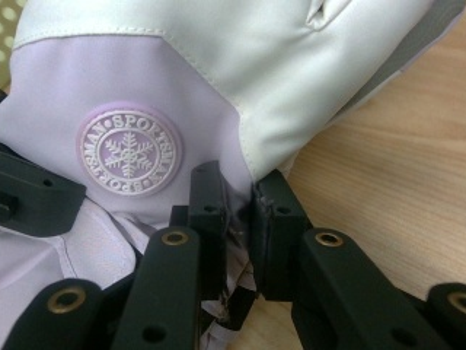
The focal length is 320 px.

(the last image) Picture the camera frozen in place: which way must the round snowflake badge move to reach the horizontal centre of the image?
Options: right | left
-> right
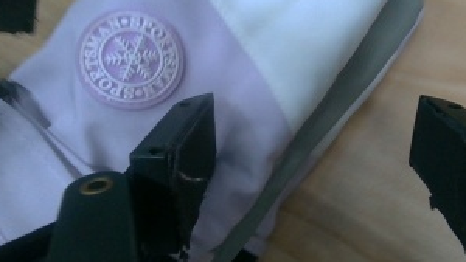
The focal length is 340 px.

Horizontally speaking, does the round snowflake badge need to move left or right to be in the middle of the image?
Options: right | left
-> right
